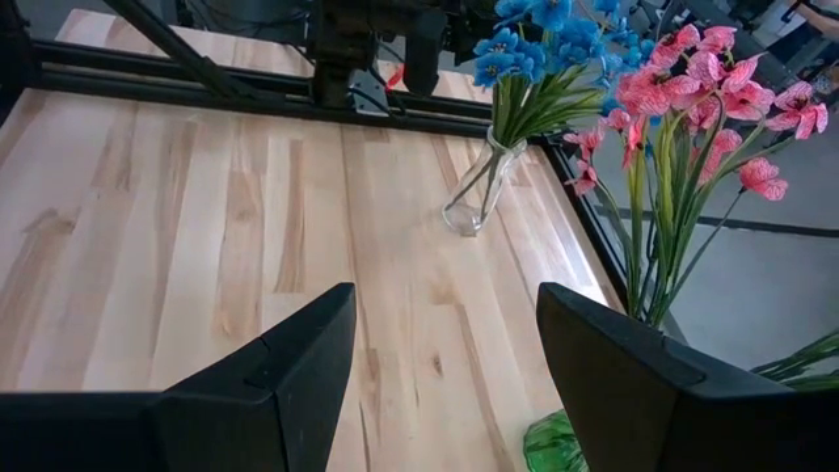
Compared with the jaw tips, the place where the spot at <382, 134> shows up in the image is higher.
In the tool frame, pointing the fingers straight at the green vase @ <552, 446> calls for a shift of 4 inches to the right and 10 inches down.
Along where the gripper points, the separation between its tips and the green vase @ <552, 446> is 8 inches.
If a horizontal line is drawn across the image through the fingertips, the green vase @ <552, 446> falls below it.
